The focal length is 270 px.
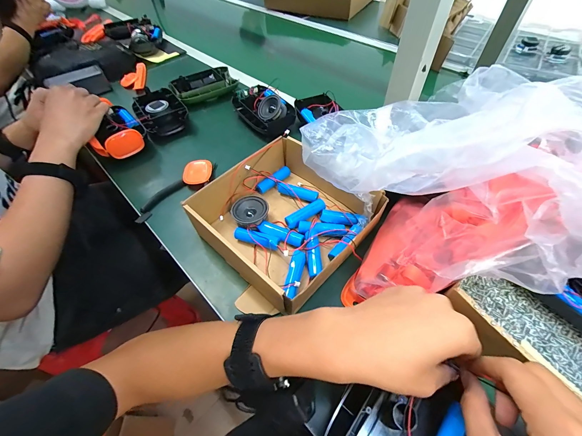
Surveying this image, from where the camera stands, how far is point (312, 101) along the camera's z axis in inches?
23.29

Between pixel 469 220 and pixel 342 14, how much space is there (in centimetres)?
104.9

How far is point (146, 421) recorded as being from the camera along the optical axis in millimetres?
663

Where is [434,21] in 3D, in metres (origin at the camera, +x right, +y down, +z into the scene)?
(0.180, -0.248, 0.337)

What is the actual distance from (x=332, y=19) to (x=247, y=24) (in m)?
1.409

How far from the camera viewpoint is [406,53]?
1.239 feet

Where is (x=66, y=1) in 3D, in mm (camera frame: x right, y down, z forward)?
(-942, -910, 1123)

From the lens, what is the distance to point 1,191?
460 millimetres

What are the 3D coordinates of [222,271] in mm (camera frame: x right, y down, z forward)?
(-97, 76, 378)

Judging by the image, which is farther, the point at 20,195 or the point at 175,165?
the point at 175,165

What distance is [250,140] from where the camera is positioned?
54.9 centimetres

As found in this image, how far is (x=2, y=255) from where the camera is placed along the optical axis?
34.9cm

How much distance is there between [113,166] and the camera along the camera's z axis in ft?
1.711

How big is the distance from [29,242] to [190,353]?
336mm

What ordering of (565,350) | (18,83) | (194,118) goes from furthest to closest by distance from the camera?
(18,83), (194,118), (565,350)

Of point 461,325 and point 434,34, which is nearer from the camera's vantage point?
point 461,325

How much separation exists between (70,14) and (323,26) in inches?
44.94

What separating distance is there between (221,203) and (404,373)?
1.042ft

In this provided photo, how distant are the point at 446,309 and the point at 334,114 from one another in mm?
303

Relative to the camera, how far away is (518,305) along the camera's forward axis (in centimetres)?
32.3

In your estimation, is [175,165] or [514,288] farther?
[175,165]

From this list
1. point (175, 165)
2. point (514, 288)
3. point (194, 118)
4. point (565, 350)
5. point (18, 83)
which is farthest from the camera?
point (18, 83)

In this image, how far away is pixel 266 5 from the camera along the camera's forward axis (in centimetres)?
111.1
